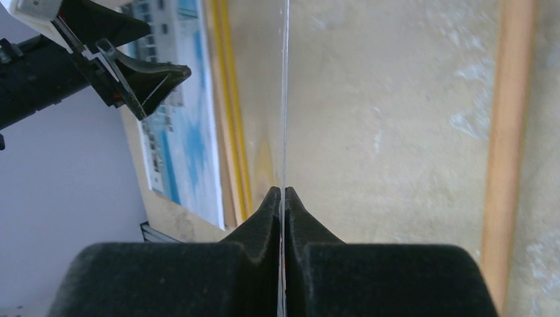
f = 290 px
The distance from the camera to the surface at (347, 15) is 26.9 centimetres.
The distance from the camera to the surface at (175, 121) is 52.9 centimetres.
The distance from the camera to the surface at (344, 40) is 27.7 centimetres.
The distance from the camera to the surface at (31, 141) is 62.1 centimetres.
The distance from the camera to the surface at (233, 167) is 44.5 centimetres.
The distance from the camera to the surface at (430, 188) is 25.8 centimetres.
